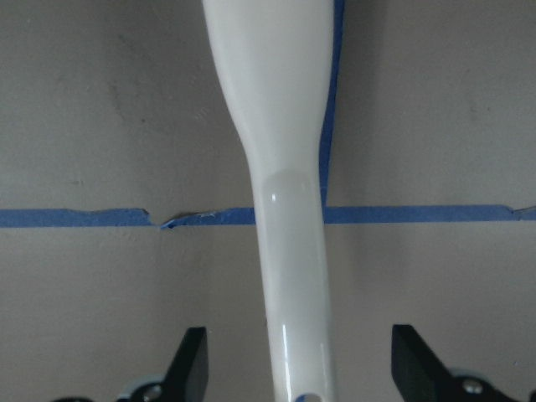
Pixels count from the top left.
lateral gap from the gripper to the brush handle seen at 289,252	0.5 cm left
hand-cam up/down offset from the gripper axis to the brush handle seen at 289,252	4.3 cm up
